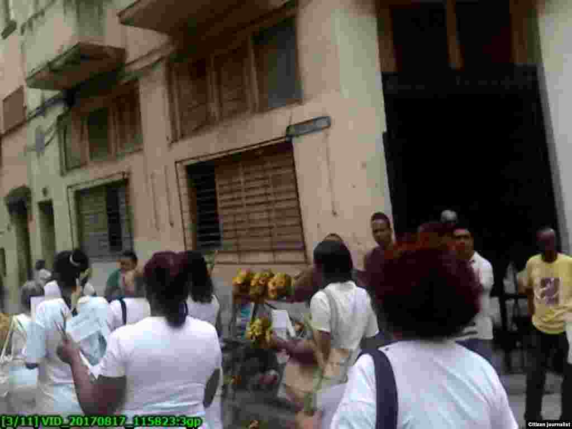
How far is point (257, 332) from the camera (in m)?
5.016
